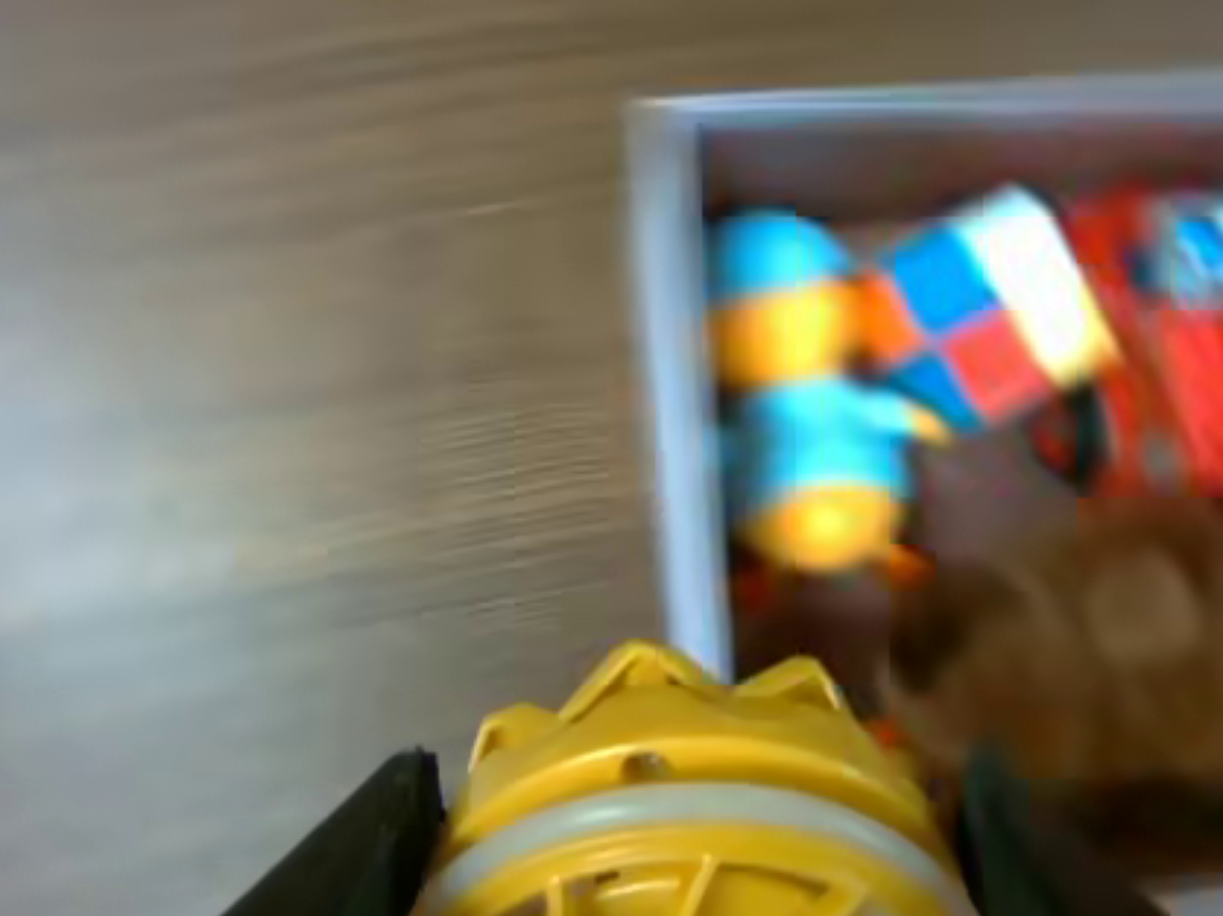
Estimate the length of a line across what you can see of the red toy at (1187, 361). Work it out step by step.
Actual size ≈ 8.6 cm
Opposite edges: (1187, 191), (1187, 487)
Size in the image = 487 − 191 = 296 px
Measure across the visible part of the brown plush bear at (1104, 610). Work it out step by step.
Actual size ≈ 8.0 cm
Opposite edges: (1104, 504), (1104, 788)
Size in the image = 788 − 504 = 284 px
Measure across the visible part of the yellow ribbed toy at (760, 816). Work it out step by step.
Actual size ≈ 4.2 cm
Opposite edges: (452, 816), (931, 816)
Size in the image = 931 − 452 = 479 px
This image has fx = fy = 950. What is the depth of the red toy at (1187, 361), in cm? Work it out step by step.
Depth = focal length × actual size / size in the image = 950 × 8.6 / 296 = 27.6 cm
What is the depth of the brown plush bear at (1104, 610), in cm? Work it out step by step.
Depth = focal length × actual size / size in the image = 950 × 8.0 / 284 = 26.8 cm
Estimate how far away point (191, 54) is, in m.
0.29
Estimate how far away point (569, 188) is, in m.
0.30
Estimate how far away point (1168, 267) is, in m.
0.26
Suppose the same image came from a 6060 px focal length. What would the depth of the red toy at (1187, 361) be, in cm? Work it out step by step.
Depth = focal length × actual size / size in the image = 6060 × 8.6 / 296 = 176.1 cm
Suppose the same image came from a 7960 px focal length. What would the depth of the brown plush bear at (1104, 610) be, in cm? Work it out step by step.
Depth = focal length × actual size / size in the image = 7960 × 8.0 / 284 = 224.2 cm
